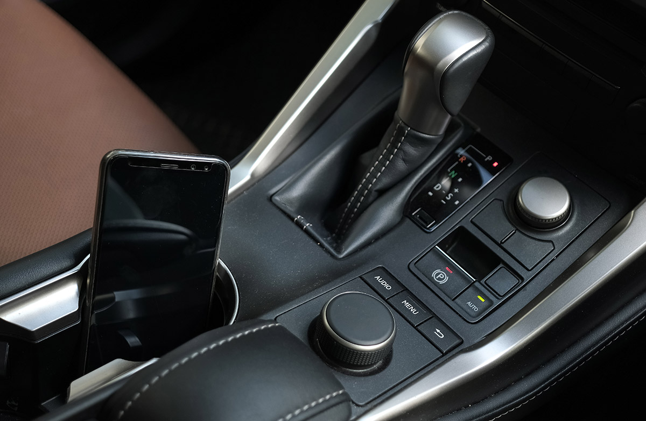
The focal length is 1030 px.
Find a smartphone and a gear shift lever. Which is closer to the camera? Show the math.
Smartphone: at (153, 254), depth: about 59.5 cm
Gear shift lever: at (422, 105), depth: about 65.9 cm
Compare the depths: 59.5 < 65.9
Answer: smartphone
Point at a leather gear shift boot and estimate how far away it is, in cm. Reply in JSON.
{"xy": [368, 194], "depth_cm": 70.4}
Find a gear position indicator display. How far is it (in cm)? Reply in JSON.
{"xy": [456, 182], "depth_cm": 71.2}
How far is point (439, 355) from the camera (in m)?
0.63
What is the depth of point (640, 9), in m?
0.64
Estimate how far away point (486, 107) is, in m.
0.74
